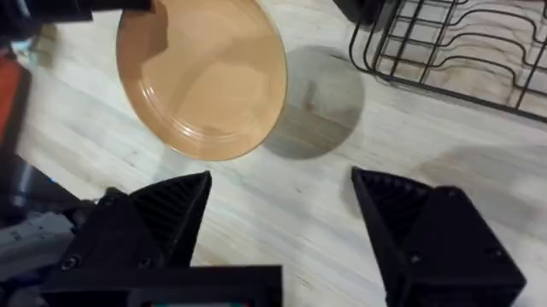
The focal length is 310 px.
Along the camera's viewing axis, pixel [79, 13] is 23.9cm out.
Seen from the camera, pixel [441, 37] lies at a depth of 41.3cm.
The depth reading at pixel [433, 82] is 41.6cm.
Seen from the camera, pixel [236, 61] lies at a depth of 29.8cm.
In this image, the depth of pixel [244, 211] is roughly 52.8cm.
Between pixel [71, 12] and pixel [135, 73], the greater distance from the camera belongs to pixel [135, 73].
